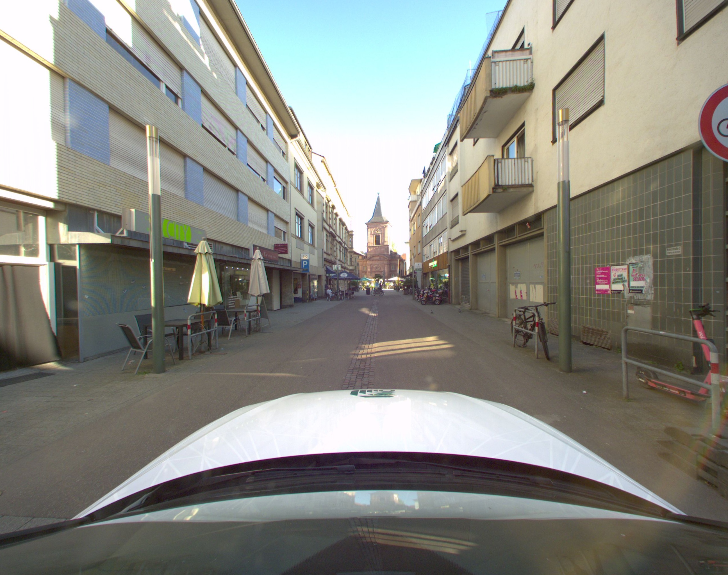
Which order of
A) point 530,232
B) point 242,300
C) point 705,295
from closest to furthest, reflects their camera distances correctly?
point 705,295
point 530,232
point 242,300

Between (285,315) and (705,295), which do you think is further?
(285,315)

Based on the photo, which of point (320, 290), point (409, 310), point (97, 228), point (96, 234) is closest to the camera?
point (96, 234)

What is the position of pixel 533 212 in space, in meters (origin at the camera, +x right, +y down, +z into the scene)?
(5.31, -2.33, 8.82)

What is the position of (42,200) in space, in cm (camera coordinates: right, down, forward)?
(-616, -159, 513)

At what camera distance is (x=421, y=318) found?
1227cm

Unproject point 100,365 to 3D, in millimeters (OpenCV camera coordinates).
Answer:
(-5311, 1557, 5380)

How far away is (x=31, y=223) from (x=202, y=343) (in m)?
3.98

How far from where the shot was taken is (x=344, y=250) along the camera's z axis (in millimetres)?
50188

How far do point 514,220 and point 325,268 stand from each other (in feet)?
78.8

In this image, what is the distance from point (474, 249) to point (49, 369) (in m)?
16.0

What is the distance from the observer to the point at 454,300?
19.0 m

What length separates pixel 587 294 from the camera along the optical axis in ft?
21.7

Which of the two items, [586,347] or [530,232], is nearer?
[586,347]

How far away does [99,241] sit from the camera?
5603 millimetres

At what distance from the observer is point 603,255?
6132mm

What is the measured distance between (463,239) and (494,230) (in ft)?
14.3

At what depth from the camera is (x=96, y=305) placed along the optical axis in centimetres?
595

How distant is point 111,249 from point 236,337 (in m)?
3.60

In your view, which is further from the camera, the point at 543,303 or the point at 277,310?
the point at 277,310

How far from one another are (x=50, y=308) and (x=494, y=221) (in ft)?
45.2

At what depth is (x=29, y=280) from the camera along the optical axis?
529 cm

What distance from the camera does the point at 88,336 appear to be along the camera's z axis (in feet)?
19.2
